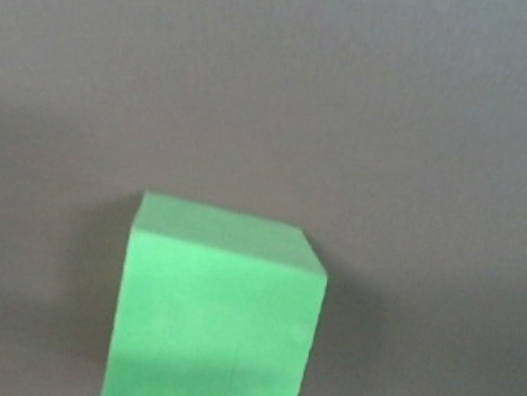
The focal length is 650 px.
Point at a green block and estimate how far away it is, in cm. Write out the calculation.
Pixel: (222, 288)
Opposite edges: (119, 303), (311, 342)
Span in the image = sqrt((311 - 119)^2 + (342 - 303)^2) = 196 px
Physical span ≈ 5.5 cm
Distance = focal length * physical span / span in the image = 650 * 5.5 / 196 = 18.2 cm
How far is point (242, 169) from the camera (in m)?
0.236
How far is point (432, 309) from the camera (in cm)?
24.8
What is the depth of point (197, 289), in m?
0.181
